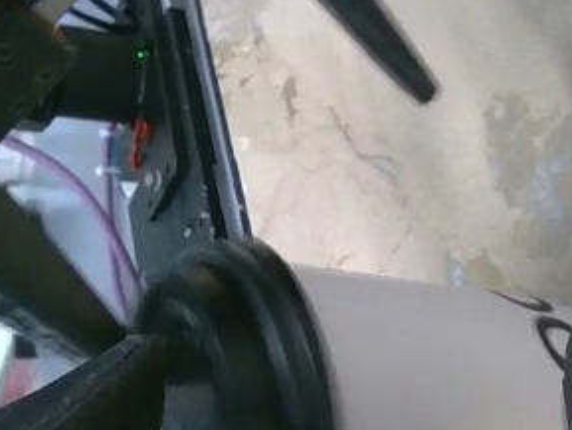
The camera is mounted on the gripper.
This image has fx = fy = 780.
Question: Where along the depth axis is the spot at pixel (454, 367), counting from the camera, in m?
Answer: It's about 0.163 metres away.

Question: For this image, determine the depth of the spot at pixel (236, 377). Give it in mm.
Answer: About 143 millimetres from the camera.

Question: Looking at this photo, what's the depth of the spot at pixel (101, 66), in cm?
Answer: Approximately 54.0 centimetres.

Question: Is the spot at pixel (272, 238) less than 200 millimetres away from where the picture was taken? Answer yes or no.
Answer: no

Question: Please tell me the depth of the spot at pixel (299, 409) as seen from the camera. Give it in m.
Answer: Close to 0.139 metres.

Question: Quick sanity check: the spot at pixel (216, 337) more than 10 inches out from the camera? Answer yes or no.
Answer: no

